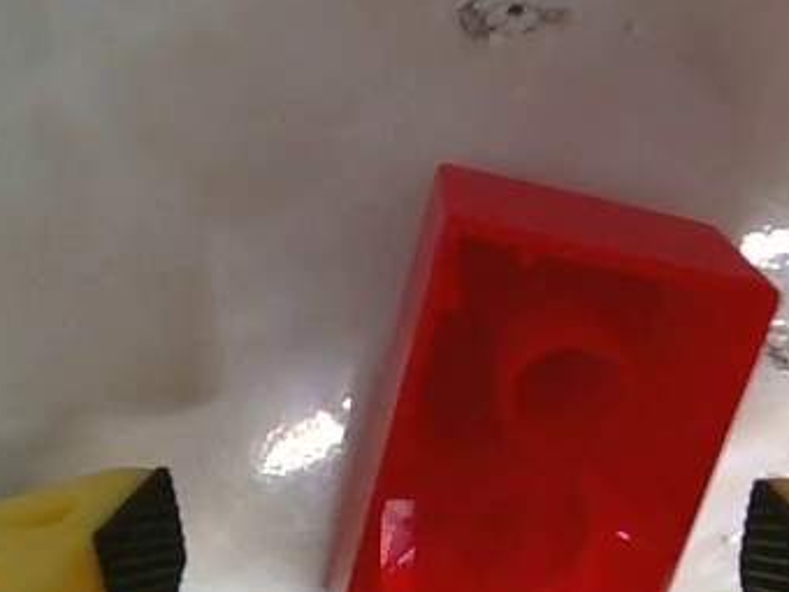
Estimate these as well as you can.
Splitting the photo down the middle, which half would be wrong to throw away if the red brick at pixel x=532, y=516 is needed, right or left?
right

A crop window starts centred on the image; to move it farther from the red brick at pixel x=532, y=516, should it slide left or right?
left

